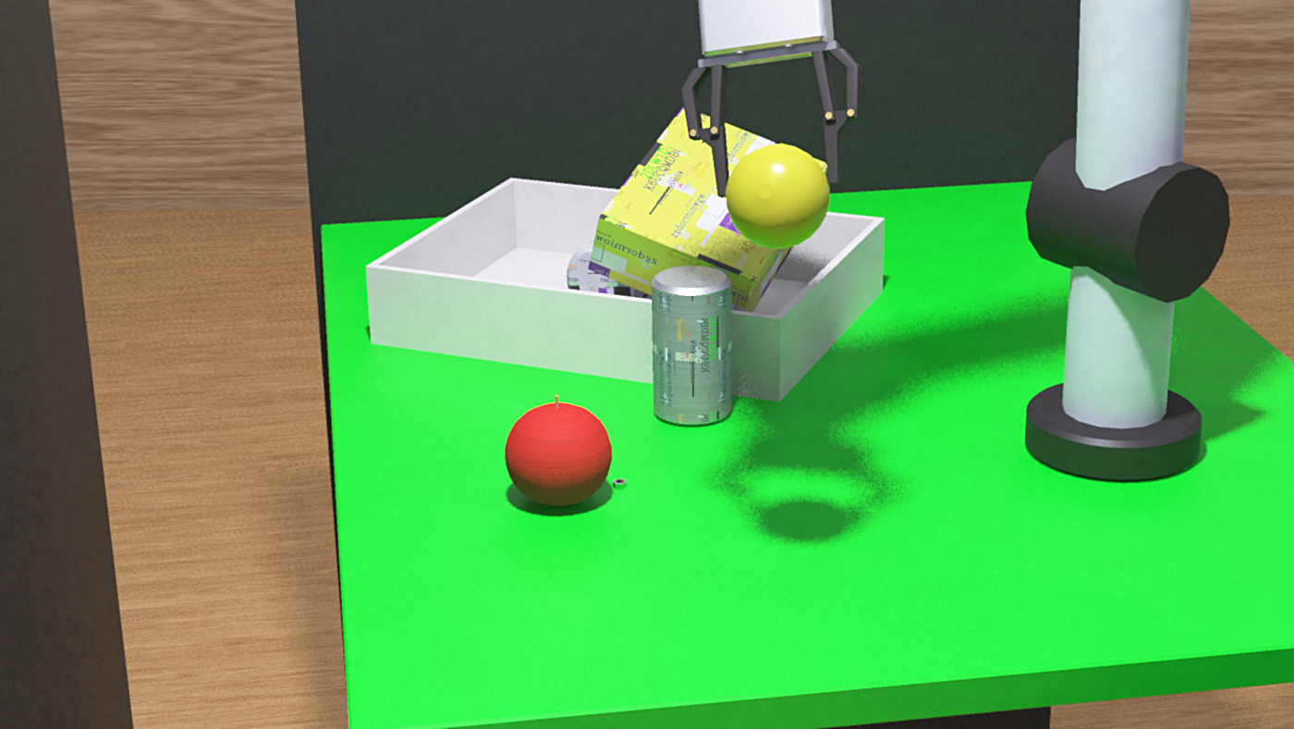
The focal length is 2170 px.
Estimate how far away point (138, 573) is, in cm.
355.5
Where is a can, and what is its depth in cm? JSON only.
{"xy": [691, 345], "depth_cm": 177.8}
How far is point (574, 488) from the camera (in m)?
1.636
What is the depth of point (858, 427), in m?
1.801
